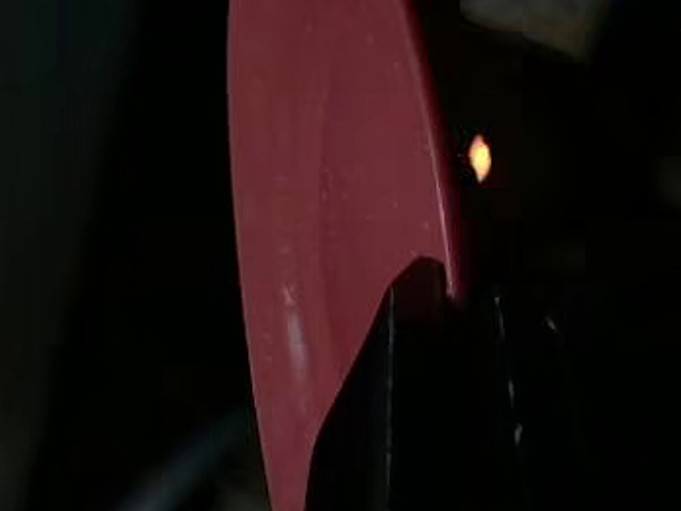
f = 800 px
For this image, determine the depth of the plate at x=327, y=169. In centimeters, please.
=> About 20.3 cm.
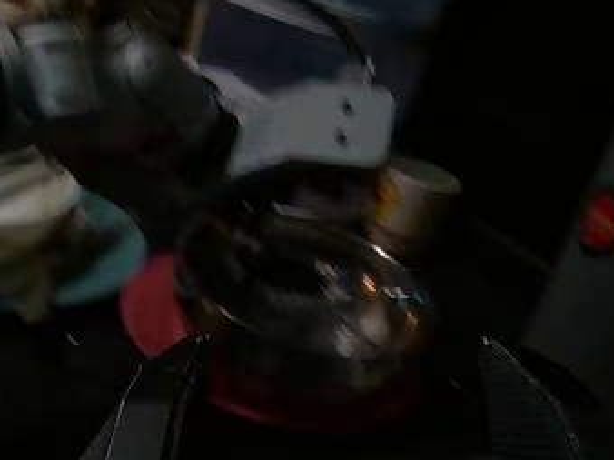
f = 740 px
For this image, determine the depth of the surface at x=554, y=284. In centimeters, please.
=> About 51.5 cm.
